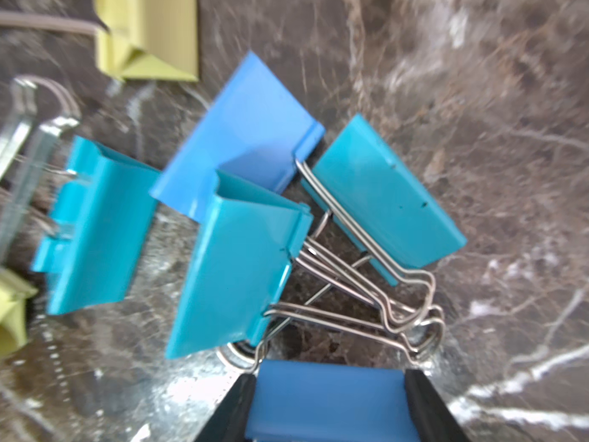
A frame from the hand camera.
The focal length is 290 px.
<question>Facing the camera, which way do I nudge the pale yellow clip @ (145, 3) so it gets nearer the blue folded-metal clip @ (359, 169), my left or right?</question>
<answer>left</answer>
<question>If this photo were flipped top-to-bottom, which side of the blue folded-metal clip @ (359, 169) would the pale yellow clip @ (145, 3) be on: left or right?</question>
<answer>left</answer>
